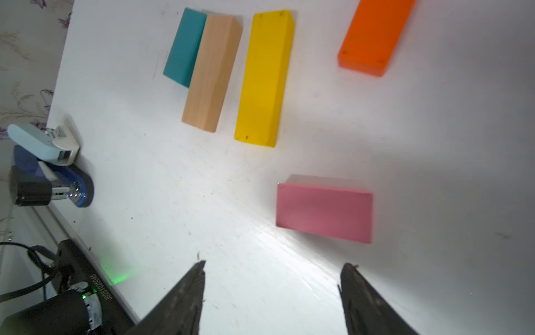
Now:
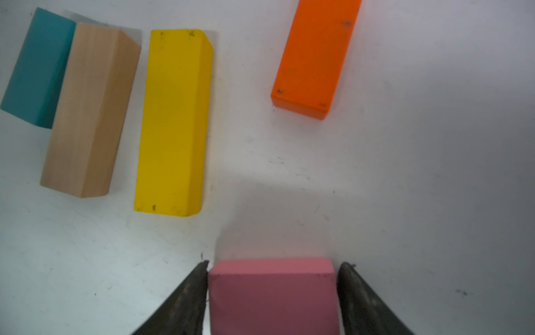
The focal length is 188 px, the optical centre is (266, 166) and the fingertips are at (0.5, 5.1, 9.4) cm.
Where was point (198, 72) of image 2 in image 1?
[283, 42]
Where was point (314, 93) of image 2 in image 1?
[374, 52]
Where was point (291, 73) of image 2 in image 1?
[356, 38]
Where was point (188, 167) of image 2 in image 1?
[270, 112]
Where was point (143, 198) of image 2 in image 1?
[241, 130]
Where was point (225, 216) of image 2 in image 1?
[292, 151]
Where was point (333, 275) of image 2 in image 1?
[371, 196]
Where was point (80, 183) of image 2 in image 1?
[203, 120]
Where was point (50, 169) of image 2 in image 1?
[187, 111]
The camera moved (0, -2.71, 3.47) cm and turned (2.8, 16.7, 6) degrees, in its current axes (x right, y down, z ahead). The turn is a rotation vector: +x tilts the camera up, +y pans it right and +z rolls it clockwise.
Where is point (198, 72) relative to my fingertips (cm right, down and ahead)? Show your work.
In image 1: (283, 42)
Lens distortion: small, but non-square pixels can throw off triangulation
Depth ≈ 9.2 cm
Right of the camera ≈ -3.4 cm
Down from the camera ≈ -4.3 cm
Offset = (right, down, depth) - fingertips = (-3.4, -4.3, 9.2) - (0.5, 5.1, 9.4) = (-3.9, -9.4, -0.2) cm
Between the fingers? no
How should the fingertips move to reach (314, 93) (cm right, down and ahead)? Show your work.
In image 1: (374, 52)
Lens distortion: small, but non-square pixels can throw off triangulation
Depth ≈ 8.4 cm
Right of the camera ≈ 2.1 cm
Down from the camera ≈ -3.0 cm
Offset = (right, down, depth) - fingertips = (2.1, -3.0, 8.4) - (0.5, 5.1, 9.4) = (1.6, -8.1, -1.0) cm
Between the fingers? no
